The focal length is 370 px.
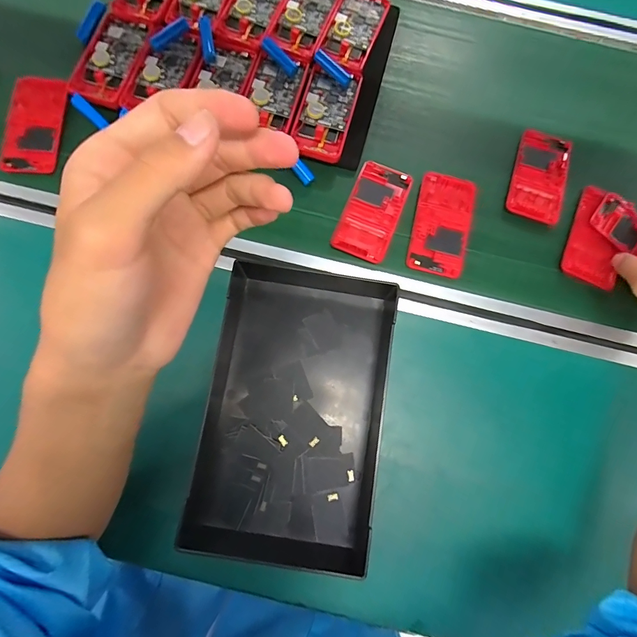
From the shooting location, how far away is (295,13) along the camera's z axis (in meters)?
0.461

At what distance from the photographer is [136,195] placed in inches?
5.27

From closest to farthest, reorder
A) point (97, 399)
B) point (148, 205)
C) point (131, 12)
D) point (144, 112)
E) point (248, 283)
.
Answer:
point (148, 205) < point (144, 112) < point (97, 399) < point (248, 283) < point (131, 12)

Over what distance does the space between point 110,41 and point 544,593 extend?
0.769 m

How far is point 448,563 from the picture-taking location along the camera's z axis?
360 mm

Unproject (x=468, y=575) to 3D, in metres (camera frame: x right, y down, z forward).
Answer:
(0.146, 0.250, 0.360)

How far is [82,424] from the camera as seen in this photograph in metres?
0.198

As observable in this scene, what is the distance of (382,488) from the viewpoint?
0.371 meters

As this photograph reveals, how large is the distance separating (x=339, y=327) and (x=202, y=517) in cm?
22.6

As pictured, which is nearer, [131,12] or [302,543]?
[302,543]

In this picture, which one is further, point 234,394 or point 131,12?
point 131,12

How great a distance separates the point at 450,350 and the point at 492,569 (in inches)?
8.57

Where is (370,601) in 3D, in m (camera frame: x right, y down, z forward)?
(0.049, 0.265, 0.346)

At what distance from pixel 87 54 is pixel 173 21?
0.366ft

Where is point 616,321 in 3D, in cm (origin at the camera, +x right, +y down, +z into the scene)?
(32.6, 0.3, 40.3)

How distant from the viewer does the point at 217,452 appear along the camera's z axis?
0.361 metres

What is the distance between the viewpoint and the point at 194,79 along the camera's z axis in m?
0.437

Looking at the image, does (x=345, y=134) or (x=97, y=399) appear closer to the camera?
(x=97, y=399)

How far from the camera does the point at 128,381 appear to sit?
19.0cm

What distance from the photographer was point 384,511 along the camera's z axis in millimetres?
368

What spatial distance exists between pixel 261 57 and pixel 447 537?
57.8 cm

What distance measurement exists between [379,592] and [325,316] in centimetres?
26.8

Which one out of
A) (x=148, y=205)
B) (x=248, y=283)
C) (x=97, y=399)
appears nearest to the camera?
(x=148, y=205)
